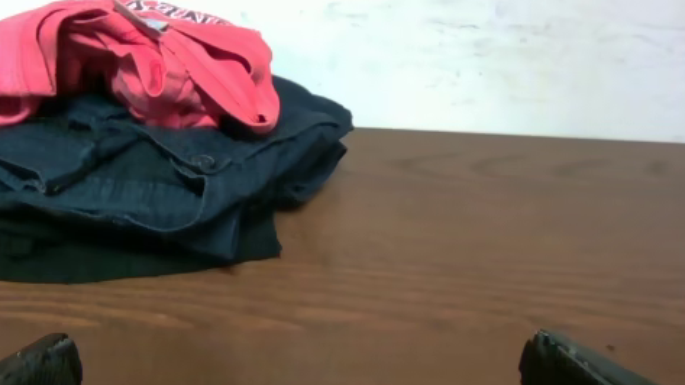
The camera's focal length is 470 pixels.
0.032 m: is the surface at (630, 377) farther than that from the camera?
=> yes
0.4 m: is the surface at (600, 78) farther than that from the camera?
=> yes
0.52 m: is the surface at (36, 233) farther than that from the camera?
=> no
0.4 m: is the surface at (62, 238) farther than that from the camera?
=> no
0.2 m: is the surface at (171, 348) farther than that from the camera?
=> yes
1 m: is the surface at (555, 45) farther than that from the camera?
=> no
What distance is the surface at (433, 294) from the camera at? A rough figure will do.
=> 0.37 m
